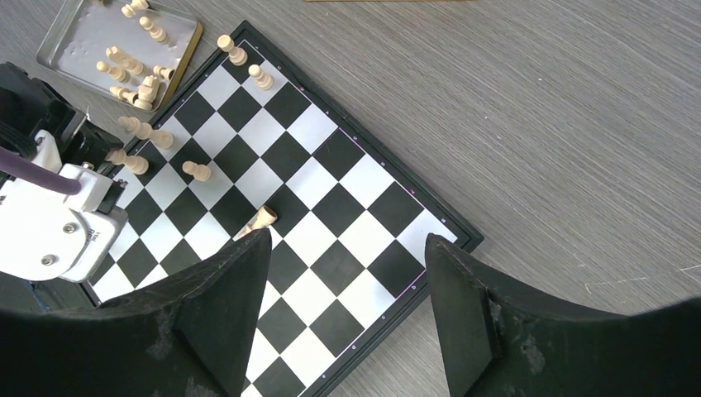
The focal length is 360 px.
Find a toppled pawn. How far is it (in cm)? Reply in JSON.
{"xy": [200, 171], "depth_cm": 33.4}
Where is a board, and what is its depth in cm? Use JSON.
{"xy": [295, 160], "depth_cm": 33.1}
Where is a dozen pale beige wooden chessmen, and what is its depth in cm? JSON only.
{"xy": [266, 218], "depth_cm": 31.4}
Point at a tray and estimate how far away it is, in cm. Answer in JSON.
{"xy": [91, 28], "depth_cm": 43.4}
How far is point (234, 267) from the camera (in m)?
0.11
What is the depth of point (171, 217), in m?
0.35
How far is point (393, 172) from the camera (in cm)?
31.2
